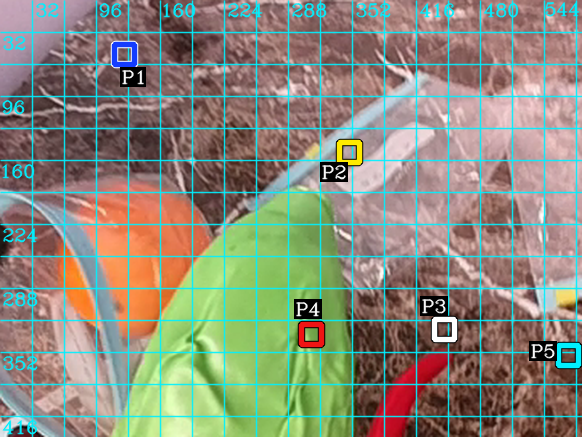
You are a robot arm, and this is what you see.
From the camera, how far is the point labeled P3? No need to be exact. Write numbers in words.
thirty-four centimetres
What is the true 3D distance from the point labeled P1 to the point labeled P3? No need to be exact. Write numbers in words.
fifty centimetres
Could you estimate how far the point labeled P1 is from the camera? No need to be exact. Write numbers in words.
sixty-three centimetres
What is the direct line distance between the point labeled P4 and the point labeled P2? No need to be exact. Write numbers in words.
thirty-seven centimetres
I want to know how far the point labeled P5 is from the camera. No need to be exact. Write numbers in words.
thirty-one centimetres
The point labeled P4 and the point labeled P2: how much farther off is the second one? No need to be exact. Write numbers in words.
thirty-six centimetres
